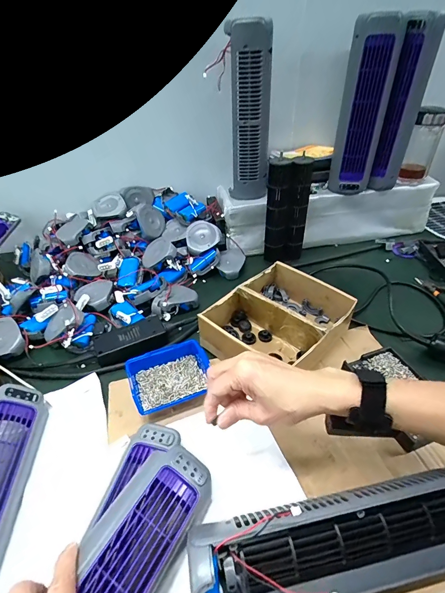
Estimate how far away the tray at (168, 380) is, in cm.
46.8
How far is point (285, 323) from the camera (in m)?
0.503
